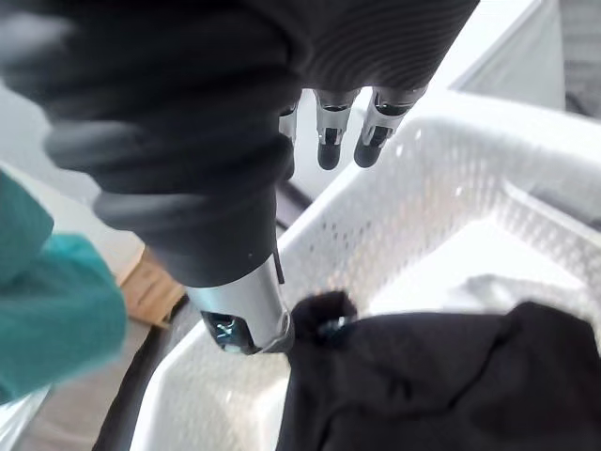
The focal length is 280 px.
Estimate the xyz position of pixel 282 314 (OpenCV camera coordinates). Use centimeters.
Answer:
(-0.3, 2.5, 9.3)

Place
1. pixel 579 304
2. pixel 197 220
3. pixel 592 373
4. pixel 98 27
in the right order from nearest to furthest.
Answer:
pixel 98 27, pixel 197 220, pixel 592 373, pixel 579 304

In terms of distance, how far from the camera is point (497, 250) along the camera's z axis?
259mm

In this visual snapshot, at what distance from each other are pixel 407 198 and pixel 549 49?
21.74 inches

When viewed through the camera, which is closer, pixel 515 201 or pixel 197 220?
pixel 197 220

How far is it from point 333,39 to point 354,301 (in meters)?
0.29

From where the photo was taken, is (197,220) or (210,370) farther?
(210,370)

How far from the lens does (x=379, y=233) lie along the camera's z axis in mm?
290

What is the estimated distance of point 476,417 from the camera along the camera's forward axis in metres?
0.15

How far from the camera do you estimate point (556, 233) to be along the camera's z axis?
21.0cm

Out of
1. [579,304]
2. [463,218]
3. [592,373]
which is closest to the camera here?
[592,373]

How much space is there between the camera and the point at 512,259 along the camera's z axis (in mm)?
247

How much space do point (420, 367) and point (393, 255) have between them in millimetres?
142

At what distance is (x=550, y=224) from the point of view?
0.693ft

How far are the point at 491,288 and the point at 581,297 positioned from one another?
58 millimetres

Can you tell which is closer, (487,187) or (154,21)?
(154,21)

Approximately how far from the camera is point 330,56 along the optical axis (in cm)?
7.3

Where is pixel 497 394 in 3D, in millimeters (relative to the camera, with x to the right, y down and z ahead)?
(111, 86, 154)

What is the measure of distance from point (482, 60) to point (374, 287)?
1.538 ft

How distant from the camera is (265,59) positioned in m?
0.05

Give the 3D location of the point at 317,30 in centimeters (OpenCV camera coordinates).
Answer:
(0.5, -4.5, 6.2)

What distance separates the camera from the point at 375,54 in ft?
0.25

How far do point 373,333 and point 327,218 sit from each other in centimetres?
11.0
